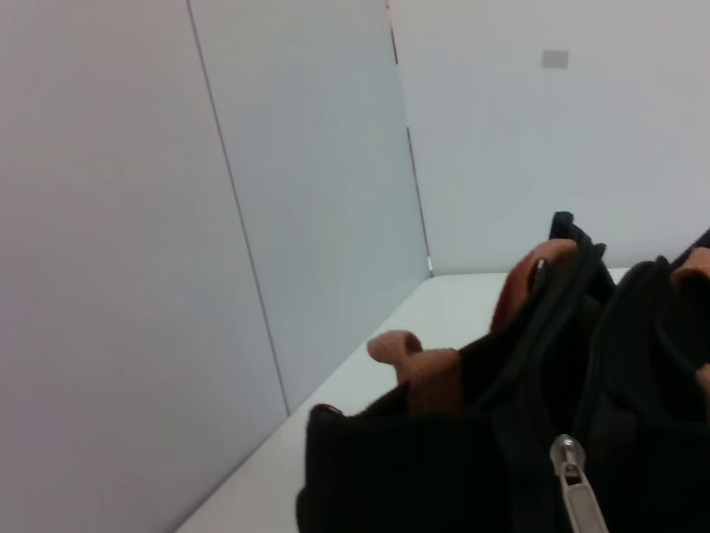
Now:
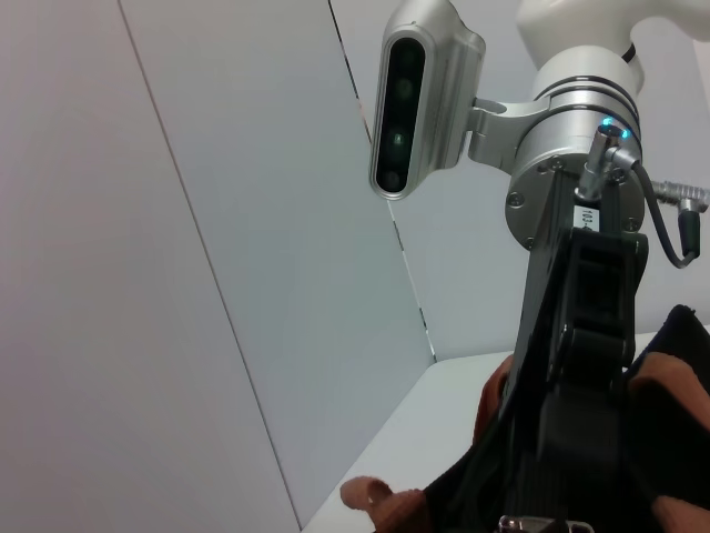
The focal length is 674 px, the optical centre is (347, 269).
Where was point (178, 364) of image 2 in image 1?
[182, 236]
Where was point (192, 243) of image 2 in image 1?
[206, 114]
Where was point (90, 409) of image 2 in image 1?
[92, 265]
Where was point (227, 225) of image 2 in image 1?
[243, 102]
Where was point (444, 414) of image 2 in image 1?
[436, 325]
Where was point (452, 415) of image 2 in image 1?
[444, 327]
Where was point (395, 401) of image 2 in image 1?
[388, 308]
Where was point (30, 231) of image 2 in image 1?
[42, 69]
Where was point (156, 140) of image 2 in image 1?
out of view
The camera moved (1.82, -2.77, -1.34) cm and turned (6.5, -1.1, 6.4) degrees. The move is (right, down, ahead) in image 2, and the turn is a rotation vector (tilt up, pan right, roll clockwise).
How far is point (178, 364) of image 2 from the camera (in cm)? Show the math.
Same point in image 1: (182, 236)
Lens distortion: small
With the camera's turn undone = (182, 236) rotated by (-6.5, 1.1, -6.4) degrees = (197, 330)
Parallax in y = 330 − 364 = -34 px
Pixels from centre = 330 − 269 = 61 px
Depth = (focal length × move down − pixels from centre × move ahead) ÷ parallax = (674 × (-2.77) − 61 × (-1.34)) ÷ (-34) = (-1866.98 − (-81.74)) ÷ (-34) = -1785.24 ÷ (-34) = 52.5 cm
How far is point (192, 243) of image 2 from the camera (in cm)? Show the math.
Same point in image 1: (206, 114)
Lens distortion: small
With the camera's turn undone = (206, 114) rotated by (-6.5, 1.1, -6.4) degrees = (210, 209)
Parallax in y = 209 − 243 = -34 px
Pixels from centre = 209 − 269 = -60 px
Depth = (focal length × move down − pixels from centre × move ahead) ÷ parallax = (674 × (-2.77) − (-60) × (-1.34)) ÷ (-34) = (-1866.98 − 80.4) ÷ (-34) = -1947.38 ÷ (-34) = 57.3 cm
